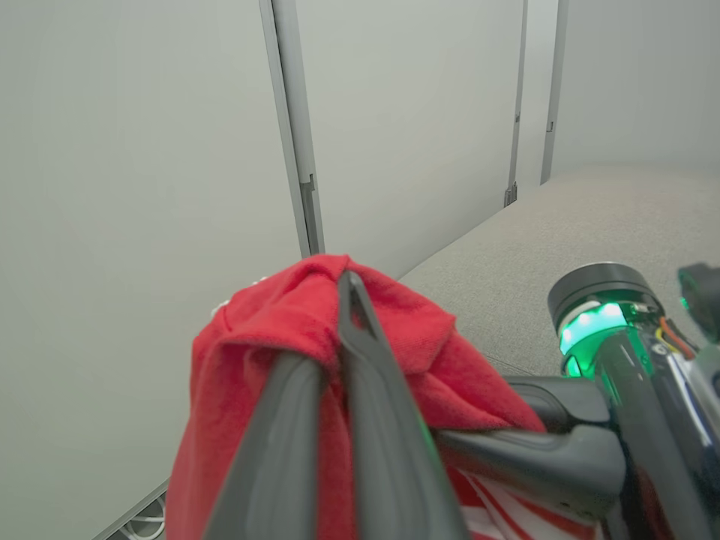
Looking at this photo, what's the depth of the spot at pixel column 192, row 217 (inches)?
21.8 in
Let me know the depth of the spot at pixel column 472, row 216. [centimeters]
135.1 cm
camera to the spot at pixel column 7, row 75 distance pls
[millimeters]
353 mm
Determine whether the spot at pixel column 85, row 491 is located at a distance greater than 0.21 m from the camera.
Yes
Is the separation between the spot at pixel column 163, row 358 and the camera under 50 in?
Yes
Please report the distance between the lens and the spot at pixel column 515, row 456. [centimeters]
9.8 cm
